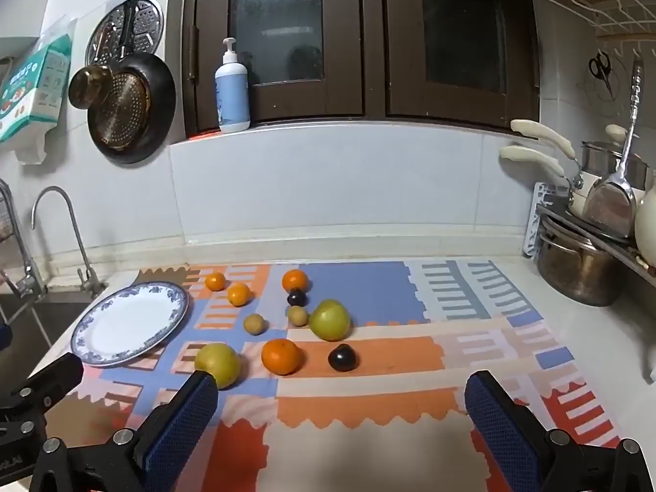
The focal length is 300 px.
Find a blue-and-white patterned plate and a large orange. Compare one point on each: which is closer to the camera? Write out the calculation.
Blue-and-white patterned plate: pixel (129, 322), depth ~ 37.8 cm
Large orange: pixel (281, 355), depth ~ 29.6 cm
Compare the depths: 29.6 < 37.8
Closer: large orange
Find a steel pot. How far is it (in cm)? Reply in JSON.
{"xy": [579, 269], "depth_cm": 38.6}
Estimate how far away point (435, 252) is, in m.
0.559
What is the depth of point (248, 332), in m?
0.364
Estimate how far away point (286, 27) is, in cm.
41.4
